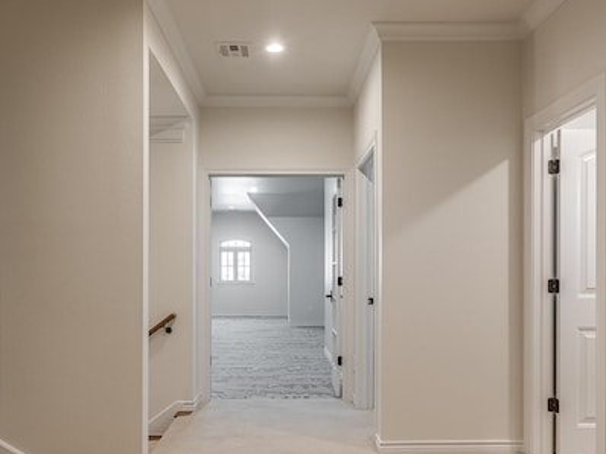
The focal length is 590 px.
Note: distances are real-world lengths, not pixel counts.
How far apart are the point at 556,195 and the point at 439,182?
2.15ft

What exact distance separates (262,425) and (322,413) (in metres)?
0.59

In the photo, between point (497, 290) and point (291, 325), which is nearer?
point (497, 290)

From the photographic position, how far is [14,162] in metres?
2.93

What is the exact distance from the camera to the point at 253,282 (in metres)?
13.9

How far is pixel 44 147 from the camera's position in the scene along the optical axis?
294cm

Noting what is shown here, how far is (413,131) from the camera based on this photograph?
12.0ft

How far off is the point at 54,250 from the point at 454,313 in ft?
7.47

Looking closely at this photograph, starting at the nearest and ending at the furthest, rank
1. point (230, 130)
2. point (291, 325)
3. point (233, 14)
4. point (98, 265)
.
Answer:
1. point (98, 265)
2. point (233, 14)
3. point (230, 130)
4. point (291, 325)

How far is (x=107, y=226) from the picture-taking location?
2.93 meters

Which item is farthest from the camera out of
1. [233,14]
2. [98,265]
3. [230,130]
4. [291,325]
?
[291,325]

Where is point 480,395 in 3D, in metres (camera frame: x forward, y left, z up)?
(3.54, -1.06, -1.01)

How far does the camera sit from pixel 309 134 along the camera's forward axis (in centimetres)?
500

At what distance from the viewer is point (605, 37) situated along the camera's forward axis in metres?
2.81

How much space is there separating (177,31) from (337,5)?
99 cm

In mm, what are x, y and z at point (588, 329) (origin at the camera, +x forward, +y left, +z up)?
(3415, -1624, -591)

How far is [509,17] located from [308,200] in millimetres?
6909

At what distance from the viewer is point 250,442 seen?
3726 mm

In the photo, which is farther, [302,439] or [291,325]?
[291,325]

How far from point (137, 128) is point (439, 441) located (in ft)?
8.11

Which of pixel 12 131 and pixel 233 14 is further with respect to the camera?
pixel 233 14

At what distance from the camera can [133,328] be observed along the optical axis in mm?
2894

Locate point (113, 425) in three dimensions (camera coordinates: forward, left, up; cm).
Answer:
(284, 94, -99)
